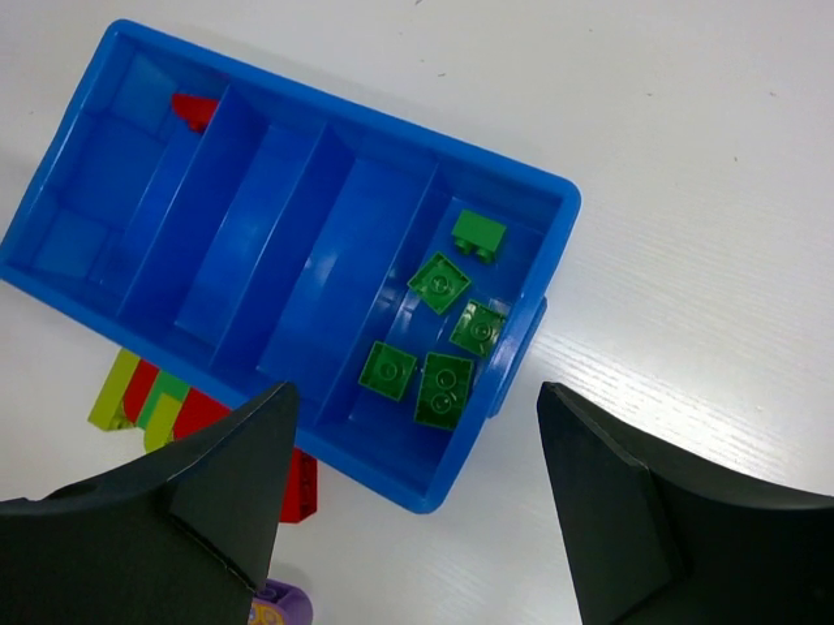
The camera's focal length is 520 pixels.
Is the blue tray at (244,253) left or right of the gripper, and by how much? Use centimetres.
14 centimetres left

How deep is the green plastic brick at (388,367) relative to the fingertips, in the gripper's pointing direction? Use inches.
5 inches

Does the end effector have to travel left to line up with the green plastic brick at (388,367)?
yes

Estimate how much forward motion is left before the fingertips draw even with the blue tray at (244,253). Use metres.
0.22 metres

